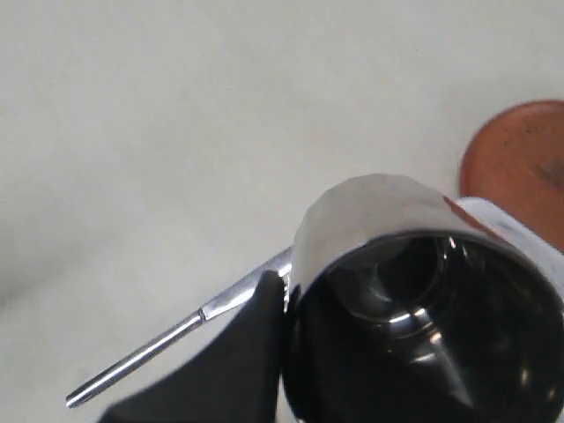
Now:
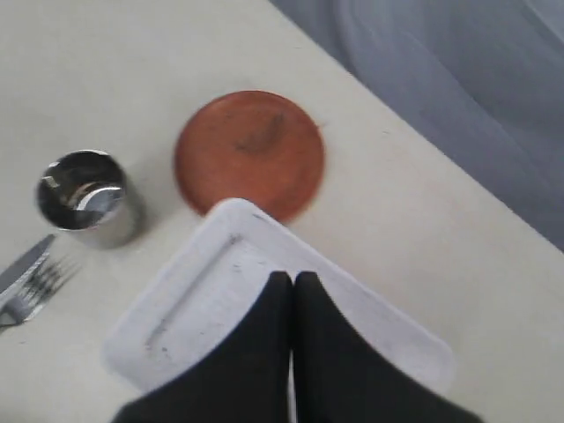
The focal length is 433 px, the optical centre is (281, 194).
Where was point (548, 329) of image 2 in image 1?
out of view
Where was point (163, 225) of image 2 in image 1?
hidden
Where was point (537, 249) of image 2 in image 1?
out of view
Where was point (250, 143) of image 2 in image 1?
[557, 169]
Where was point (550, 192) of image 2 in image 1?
out of view
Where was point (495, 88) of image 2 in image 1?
out of view
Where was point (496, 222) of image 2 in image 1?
out of view
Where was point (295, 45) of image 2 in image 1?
out of view
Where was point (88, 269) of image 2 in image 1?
hidden
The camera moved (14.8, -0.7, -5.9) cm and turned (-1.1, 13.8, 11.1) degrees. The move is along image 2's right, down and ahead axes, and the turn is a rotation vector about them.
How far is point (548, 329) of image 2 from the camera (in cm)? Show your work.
Match in image 1: out of view, so can't triangulate
Estimated depth ≈ 41.3 cm
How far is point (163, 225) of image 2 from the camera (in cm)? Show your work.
Match in image 1: hidden, so can't triangulate
Estimated depth ≈ 41.2 cm
